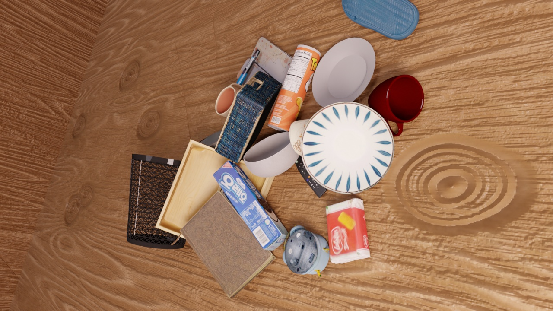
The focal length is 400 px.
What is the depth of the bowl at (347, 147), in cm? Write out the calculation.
Edge pixels: (301, 147), (394, 147)
Real span ≈ 18.4 cm
Span in pixels = 394 - 301 = 93 px
Distance = focal length · real span / span in pixels = 400 · 18.4 / 93 = 79.1 cm
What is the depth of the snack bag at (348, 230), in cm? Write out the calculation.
Edge pixels: (343, 201), (350, 261)
Real span ≈ 11.8 cm
Span in pixels = √((350 - 343)² + (261 - 201)²) = 60 px
Distance = focal length · real span / span in pixels = 400 · 11.8 / 60 = 78.7 cm
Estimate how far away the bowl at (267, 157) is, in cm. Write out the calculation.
Edge pixels: (247, 167), (291, 145)
Real span ≈ 11.8 cm
Span in pixels = √((291 - 247)² + (167 - 145)²) = 49 px
Distance = focal length · real span / span in pixels = 400 · 11.8 / 49 = 96.3 cm
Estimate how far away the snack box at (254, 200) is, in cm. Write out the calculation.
Edge pixels: (222, 165), (279, 245)
Real span ≈ 22.8 cm
Span in pixels = √((279 - 222)² + (245 - 165)²) = 98 px
Distance = focal length · real span / span in pixels = 400 · 22.8 / 98 = 93.1 cm
